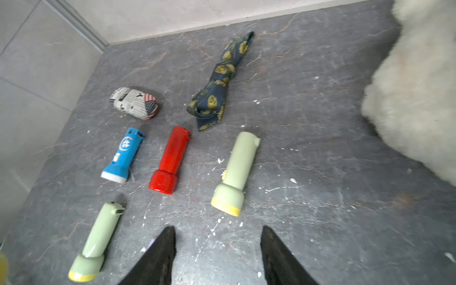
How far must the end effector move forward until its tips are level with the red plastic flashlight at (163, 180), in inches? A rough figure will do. Approx. 6 inches.
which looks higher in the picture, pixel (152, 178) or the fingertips In the picture, pixel (152, 178) appears higher than the fingertips.
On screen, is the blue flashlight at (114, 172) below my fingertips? No.
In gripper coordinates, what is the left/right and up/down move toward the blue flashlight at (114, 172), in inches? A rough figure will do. The alignment correction needed for the blue flashlight at (114, 172) in the gripper frame is 8 inches left and 4 inches down.
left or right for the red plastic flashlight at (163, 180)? Going by the photo, left.
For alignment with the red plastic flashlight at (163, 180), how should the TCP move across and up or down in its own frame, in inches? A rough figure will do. The alignment correction needed for the red plastic flashlight at (163, 180) in the tool frame is 4 inches left and 4 inches down.
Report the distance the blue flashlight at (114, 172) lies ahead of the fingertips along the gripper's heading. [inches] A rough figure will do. I'd say 8 inches.
